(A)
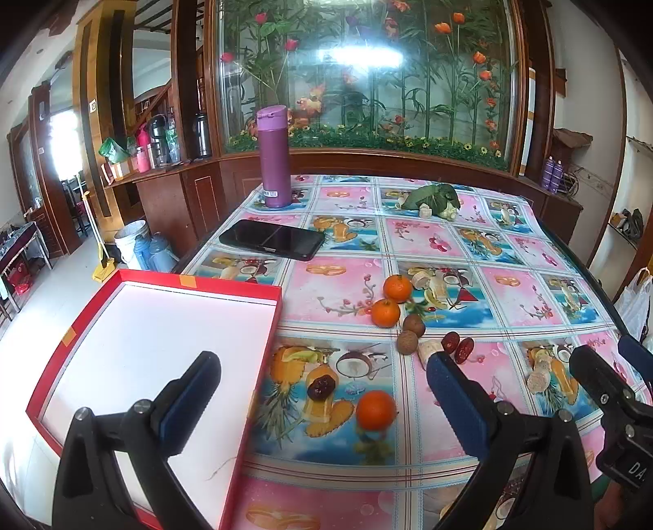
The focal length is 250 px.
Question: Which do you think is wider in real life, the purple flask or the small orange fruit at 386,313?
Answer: The purple flask.

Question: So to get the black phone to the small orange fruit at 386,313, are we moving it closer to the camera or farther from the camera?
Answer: Closer.

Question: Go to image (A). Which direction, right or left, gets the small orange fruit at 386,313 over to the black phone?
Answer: Left.

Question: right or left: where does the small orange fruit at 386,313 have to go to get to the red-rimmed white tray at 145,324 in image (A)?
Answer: Left.

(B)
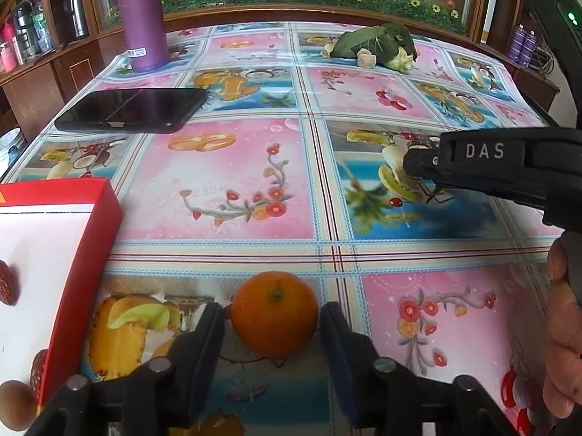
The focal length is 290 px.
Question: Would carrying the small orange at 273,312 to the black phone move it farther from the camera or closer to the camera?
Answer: Farther.

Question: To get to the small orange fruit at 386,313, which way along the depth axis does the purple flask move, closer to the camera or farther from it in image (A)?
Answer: Closer.

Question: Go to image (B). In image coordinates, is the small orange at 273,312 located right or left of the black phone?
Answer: Right.

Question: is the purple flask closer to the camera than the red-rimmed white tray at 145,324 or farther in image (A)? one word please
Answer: Farther.

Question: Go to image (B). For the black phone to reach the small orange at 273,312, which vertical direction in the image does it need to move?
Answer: Down.

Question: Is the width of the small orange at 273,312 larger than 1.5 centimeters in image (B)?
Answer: Yes.

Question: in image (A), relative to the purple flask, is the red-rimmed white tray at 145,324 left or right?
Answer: Left.

